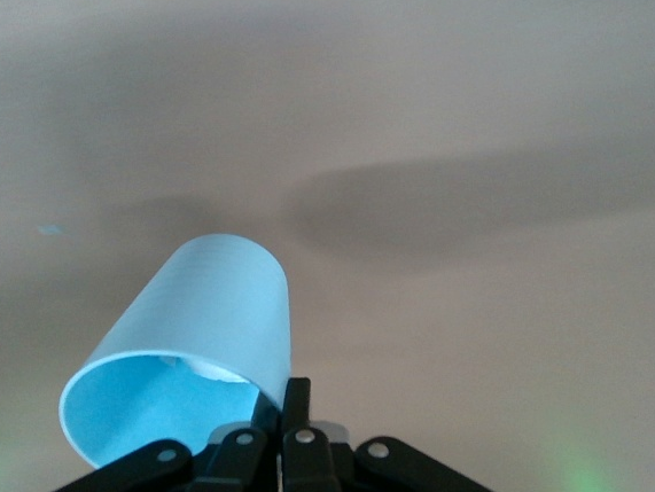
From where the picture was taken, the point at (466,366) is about 35.4 cm away.
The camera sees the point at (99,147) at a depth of 26.1 cm.
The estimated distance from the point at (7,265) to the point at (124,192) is 11.3 cm.
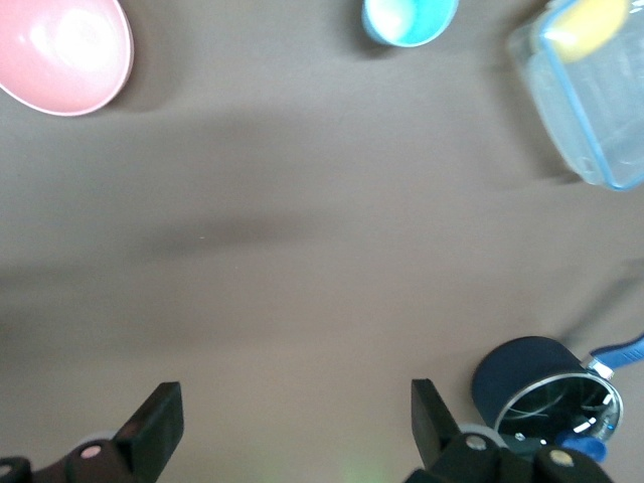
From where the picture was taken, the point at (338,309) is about 51.8 cm away.
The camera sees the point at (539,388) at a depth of 53.6 cm.
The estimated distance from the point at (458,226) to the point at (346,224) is 14.1 cm.
